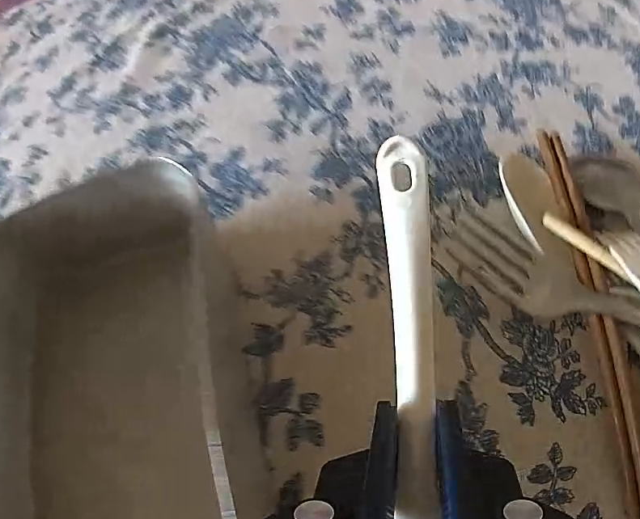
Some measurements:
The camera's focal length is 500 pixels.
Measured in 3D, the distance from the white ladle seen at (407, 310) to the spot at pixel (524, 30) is 28cm.
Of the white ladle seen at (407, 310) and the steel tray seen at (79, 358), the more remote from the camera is the steel tray.
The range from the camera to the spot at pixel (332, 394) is 19cm.
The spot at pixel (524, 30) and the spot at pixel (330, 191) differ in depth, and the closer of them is the spot at pixel (330, 191).
